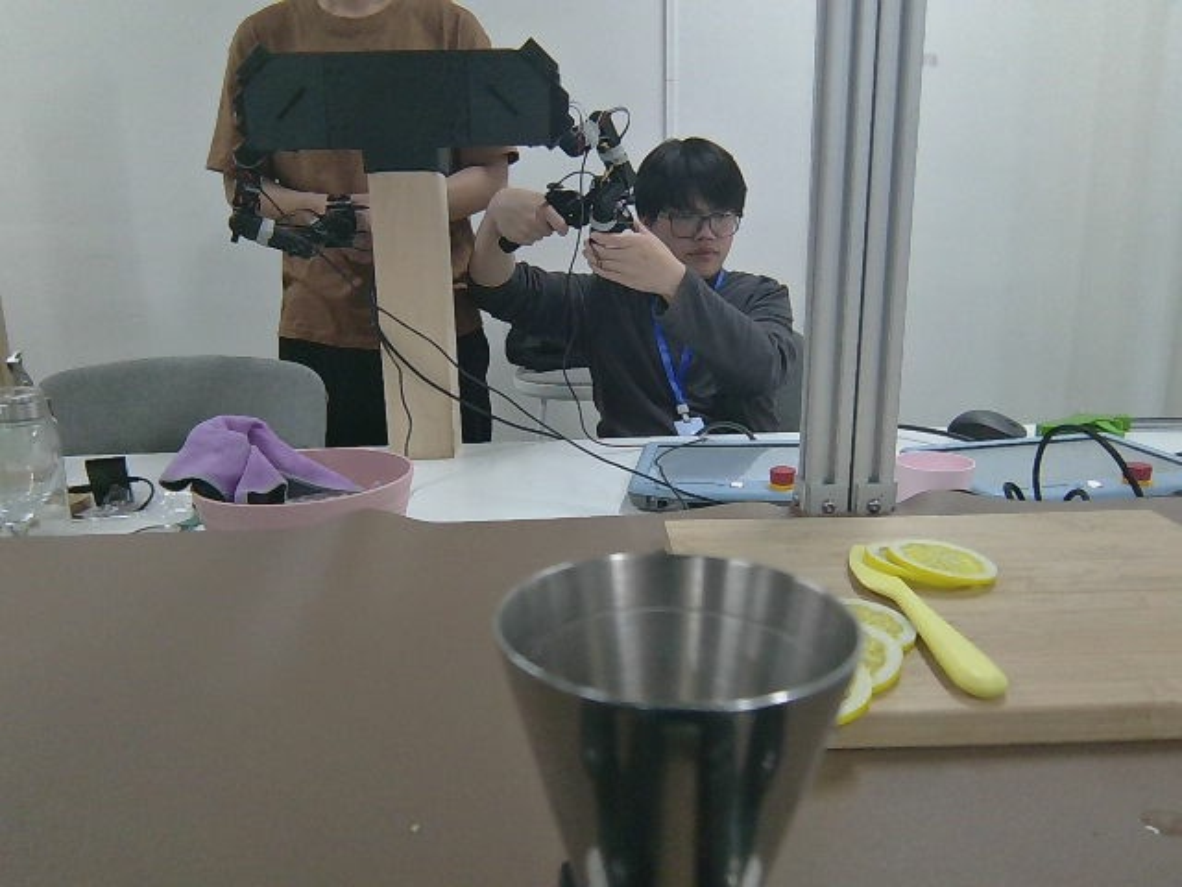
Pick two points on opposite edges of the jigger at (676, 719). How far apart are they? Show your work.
Actual size ≈ 4.7 cm
Edge pixels: (523, 719), (833, 719)
Size in the image = 833 - 523 = 310 px
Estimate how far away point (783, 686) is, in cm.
15.5
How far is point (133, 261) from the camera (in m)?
2.331
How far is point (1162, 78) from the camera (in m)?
2.177
